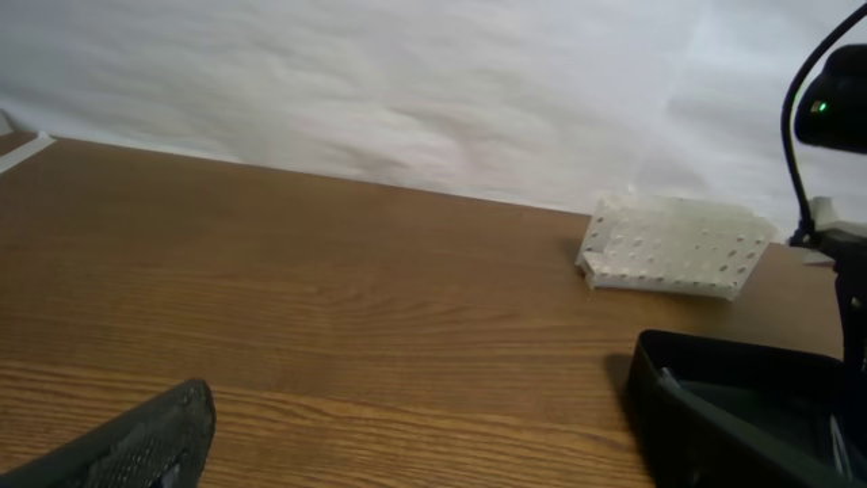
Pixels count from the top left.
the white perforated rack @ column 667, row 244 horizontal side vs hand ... Right
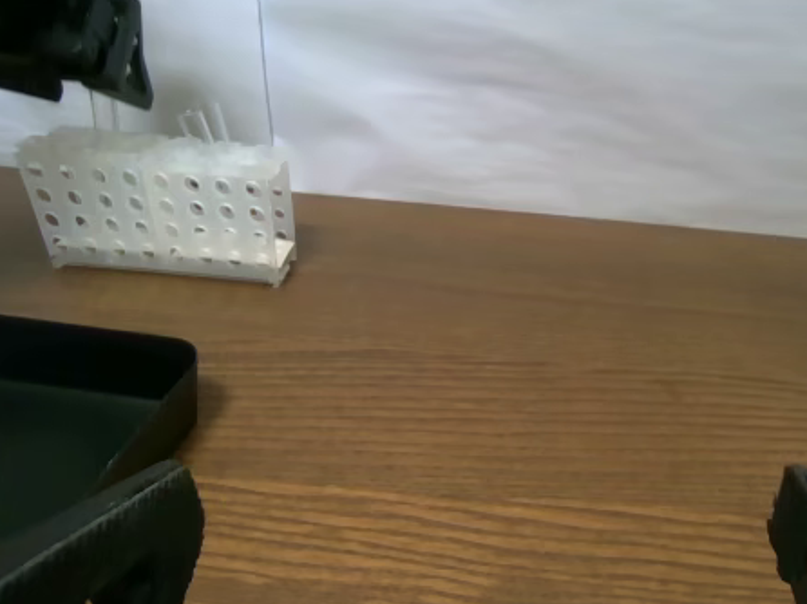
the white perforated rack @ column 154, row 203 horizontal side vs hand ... Left
